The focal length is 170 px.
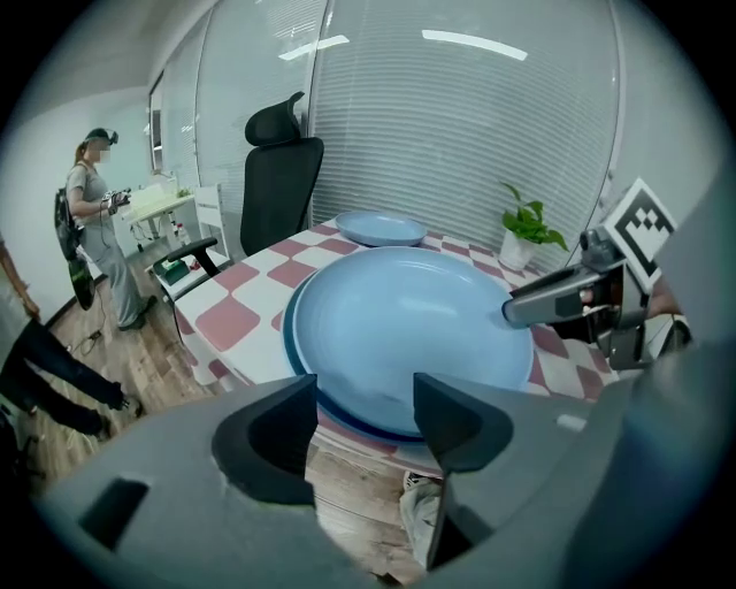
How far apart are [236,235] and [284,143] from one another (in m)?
0.639

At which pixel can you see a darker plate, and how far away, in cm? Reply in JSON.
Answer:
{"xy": [290, 344], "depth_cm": 14.3}

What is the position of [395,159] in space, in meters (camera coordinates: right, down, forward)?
(0.091, -0.455, 0.505)

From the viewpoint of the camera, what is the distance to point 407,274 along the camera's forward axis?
0.830ft

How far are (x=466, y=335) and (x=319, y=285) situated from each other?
0.614 feet

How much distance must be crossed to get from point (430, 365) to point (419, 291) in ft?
0.361

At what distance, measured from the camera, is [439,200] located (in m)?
0.529

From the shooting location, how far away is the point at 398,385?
149 millimetres

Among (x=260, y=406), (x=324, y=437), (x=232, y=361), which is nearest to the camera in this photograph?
(x=260, y=406)

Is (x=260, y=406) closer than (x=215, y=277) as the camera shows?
Yes

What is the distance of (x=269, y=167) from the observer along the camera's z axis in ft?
1.738

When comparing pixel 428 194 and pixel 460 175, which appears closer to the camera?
pixel 460 175

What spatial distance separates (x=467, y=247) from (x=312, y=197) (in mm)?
662

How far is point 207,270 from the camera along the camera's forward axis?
0.680 metres

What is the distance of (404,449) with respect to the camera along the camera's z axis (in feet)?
0.361

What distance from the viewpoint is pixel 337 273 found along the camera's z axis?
0.714 feet

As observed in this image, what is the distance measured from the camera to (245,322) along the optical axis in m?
0.188

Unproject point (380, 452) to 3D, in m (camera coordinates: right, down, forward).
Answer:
(0.009, 0.129, 0.109)
